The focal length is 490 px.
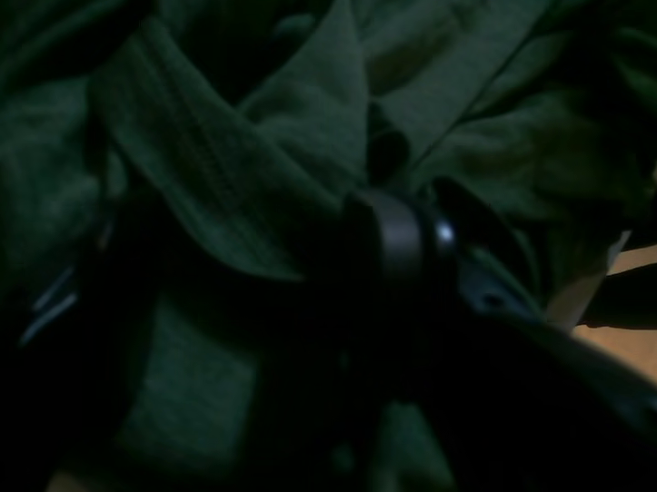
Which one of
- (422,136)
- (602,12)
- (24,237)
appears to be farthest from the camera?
(602,12)

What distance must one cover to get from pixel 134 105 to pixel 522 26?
0.171 metres

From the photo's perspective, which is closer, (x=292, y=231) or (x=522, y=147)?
(x=292, y=231)

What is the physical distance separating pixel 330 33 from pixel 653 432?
0.384 feet

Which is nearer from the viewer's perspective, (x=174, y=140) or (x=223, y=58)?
(x=174, y=140)

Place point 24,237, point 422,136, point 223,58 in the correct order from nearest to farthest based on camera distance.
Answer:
point 24,237, point 223,58, point 422,136

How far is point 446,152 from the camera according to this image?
0.187 metres

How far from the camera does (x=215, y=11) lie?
0.428 feet

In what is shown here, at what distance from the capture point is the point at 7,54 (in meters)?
0.105

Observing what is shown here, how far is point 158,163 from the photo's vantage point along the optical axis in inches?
4.01

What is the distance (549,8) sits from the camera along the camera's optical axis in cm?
21.8

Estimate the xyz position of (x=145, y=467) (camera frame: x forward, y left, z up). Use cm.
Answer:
(9.4, 3.6, -4.4)

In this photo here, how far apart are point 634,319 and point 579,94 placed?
3.146 feet

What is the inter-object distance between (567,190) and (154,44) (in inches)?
6.75

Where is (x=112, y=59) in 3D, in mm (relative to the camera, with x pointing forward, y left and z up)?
(115, 53, 46)

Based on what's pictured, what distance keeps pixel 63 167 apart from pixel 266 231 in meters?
0.046

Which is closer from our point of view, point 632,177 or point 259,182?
point 259,182

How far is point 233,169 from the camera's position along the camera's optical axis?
0.337ft

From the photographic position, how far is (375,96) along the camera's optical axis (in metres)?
0.177

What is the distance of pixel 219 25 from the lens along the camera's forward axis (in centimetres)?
13.2

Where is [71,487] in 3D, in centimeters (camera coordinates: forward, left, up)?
(13.4, 7.4, -7.0)

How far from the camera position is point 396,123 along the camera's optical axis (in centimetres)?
17.7
